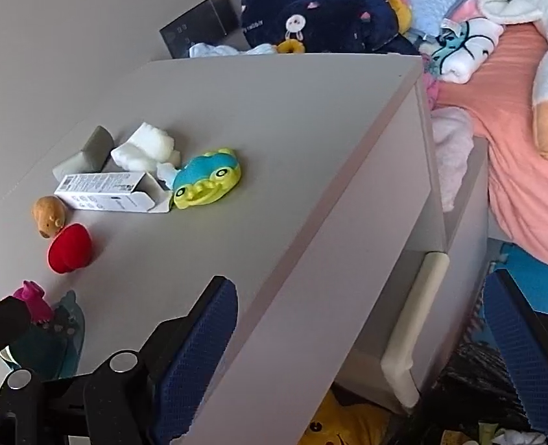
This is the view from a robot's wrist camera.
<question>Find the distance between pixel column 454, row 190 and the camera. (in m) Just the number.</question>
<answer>0.60</answer>
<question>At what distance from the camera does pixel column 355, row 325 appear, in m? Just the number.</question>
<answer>0.36</answer>
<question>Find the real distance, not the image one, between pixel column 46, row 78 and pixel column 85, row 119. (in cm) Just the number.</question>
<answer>10</answer>
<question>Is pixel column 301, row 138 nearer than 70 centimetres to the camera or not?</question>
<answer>Yes.</answer>
